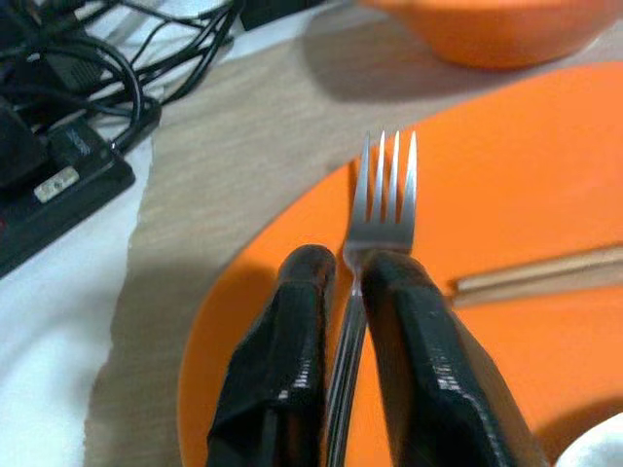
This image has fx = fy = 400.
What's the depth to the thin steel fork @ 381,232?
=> 15.2 cm
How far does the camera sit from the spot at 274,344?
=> 6.6 cm
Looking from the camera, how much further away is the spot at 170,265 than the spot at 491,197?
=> 3.5 cm
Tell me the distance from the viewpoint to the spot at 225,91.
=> 28.7 cm
